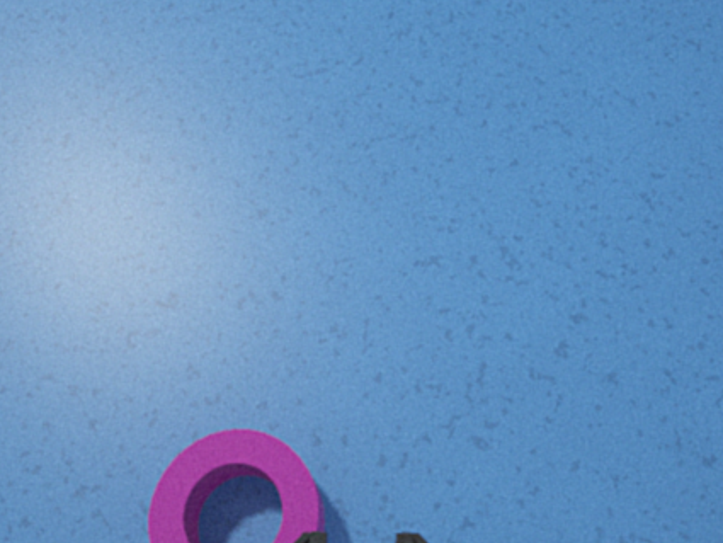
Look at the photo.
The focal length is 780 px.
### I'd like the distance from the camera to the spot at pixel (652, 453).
10.5 inches.

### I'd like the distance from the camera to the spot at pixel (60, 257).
12.4 inches.

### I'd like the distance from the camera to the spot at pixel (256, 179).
12.9 inches.

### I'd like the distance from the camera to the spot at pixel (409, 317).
11.6 inches.

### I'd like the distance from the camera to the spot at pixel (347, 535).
10.3 inches.

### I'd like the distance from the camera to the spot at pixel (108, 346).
11.7 inches.

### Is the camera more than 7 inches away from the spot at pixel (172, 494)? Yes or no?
Yes.

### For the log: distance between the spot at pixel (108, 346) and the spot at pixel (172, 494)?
2.8 inches.

